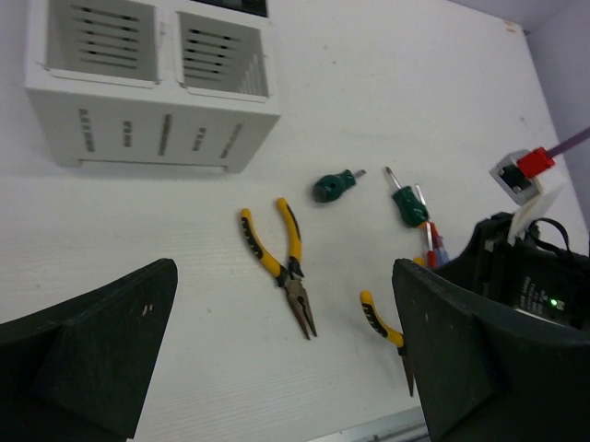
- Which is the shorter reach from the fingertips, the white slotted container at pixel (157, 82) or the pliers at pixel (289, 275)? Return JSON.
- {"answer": "white slotted container"}
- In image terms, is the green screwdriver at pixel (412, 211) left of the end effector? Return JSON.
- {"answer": false}
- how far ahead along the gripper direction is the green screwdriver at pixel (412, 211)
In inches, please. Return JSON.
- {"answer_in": 9.5}
